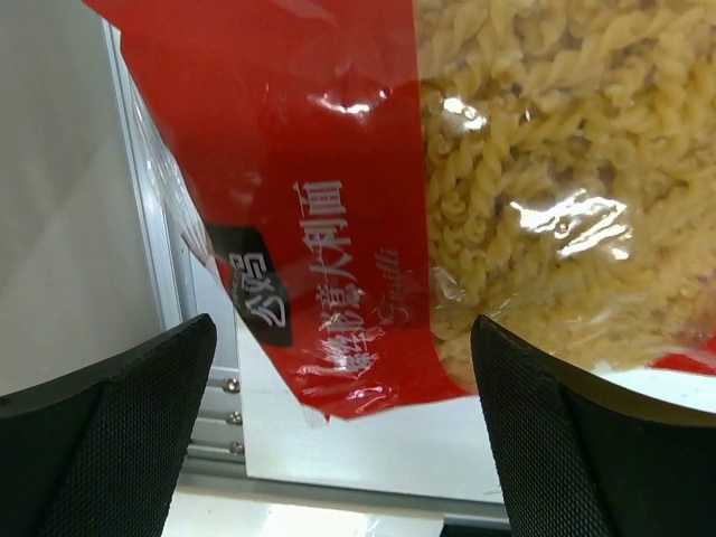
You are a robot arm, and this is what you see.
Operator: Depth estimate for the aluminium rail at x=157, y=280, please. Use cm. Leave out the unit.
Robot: 22
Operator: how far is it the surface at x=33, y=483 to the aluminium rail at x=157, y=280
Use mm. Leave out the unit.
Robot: 160
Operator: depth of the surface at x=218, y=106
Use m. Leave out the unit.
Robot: 0.11
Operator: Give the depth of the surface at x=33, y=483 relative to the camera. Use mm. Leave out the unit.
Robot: 67
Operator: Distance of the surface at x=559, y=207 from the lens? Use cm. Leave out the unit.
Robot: 12
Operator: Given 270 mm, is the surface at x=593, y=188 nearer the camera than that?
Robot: yes
